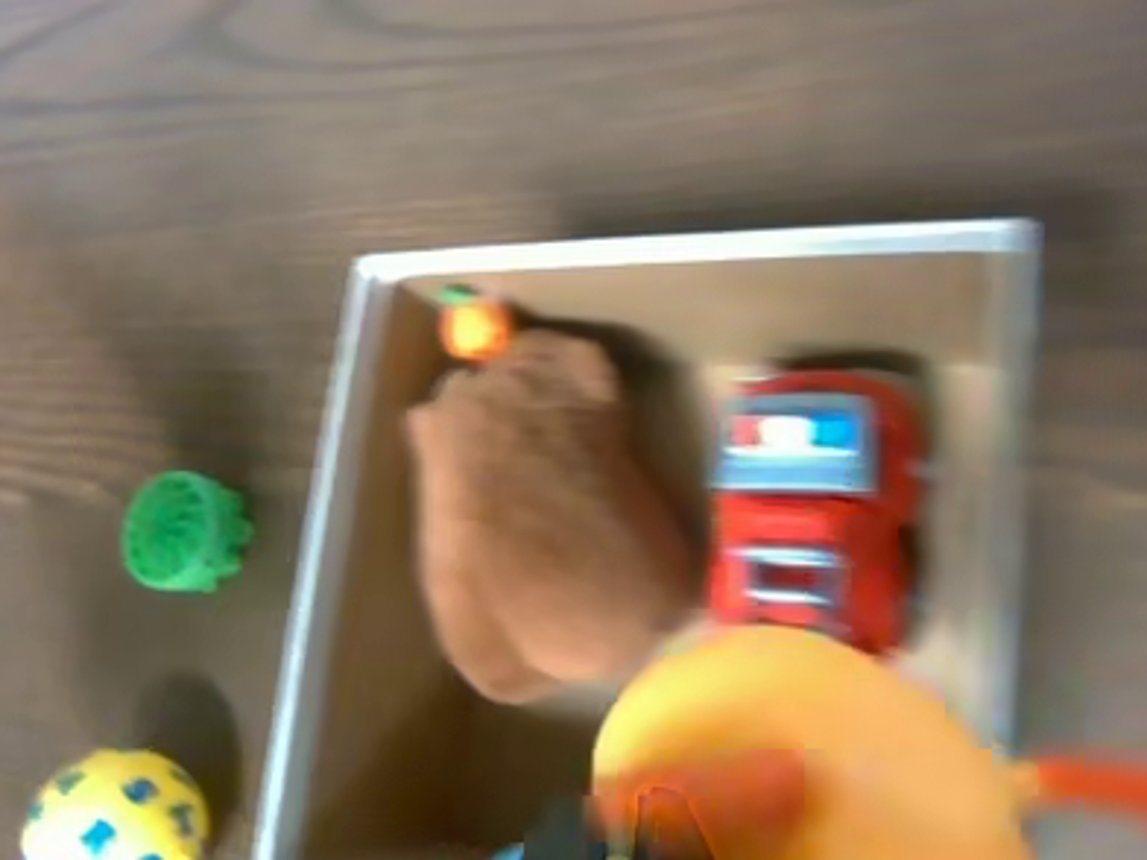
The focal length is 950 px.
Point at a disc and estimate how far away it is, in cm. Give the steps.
Position in the image: (185, 527)
Edge pixels: (121, 530), (253, 530)
Span in pixels = 253 - 121 = 132 px
Physical span: about 5.8 cm
Depth = focal length * physical span / span in pixels = 950 * 5.8 / 132 = 41.7 cm
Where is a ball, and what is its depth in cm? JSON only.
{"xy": [112, 835], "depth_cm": 35.2}
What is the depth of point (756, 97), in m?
0.361
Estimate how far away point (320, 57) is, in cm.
45.2
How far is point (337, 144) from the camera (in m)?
0.438
